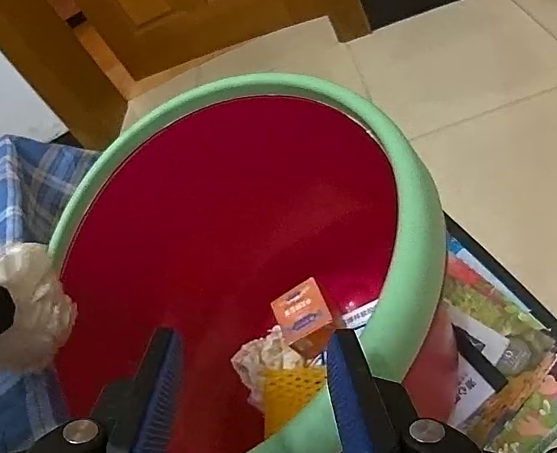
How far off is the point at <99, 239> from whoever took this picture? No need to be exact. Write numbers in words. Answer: Thirty-one centimetres
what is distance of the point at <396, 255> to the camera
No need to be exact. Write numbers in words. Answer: Sixteen centimetres
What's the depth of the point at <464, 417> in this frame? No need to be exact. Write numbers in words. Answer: Thirty-four centimetres
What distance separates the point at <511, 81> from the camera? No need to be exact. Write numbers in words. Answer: Ninety-two centimetres
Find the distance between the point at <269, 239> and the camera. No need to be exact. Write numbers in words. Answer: Thirty-nine centimetres
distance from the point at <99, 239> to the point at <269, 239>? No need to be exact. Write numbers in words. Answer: Fourteen centimetres
